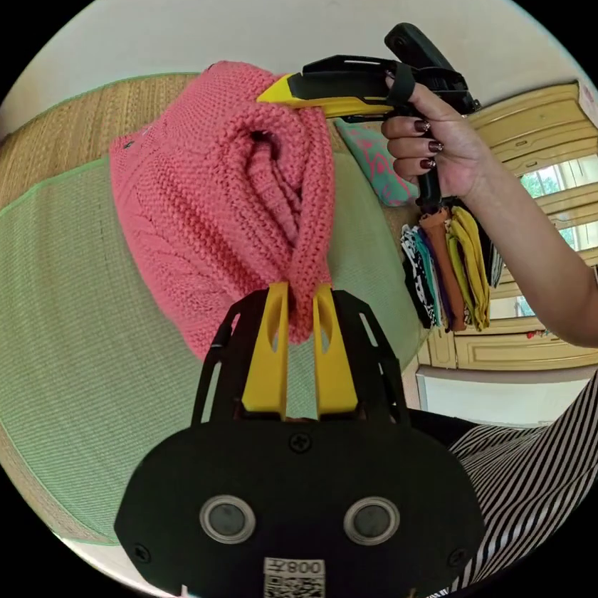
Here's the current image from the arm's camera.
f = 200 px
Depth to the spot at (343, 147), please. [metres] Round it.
0.51 m
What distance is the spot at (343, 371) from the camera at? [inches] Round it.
3 in
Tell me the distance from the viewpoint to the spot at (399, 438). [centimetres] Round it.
5 cm
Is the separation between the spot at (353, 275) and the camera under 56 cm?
yes
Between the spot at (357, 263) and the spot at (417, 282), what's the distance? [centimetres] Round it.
28 cm
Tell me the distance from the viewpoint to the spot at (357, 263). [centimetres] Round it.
46 cm
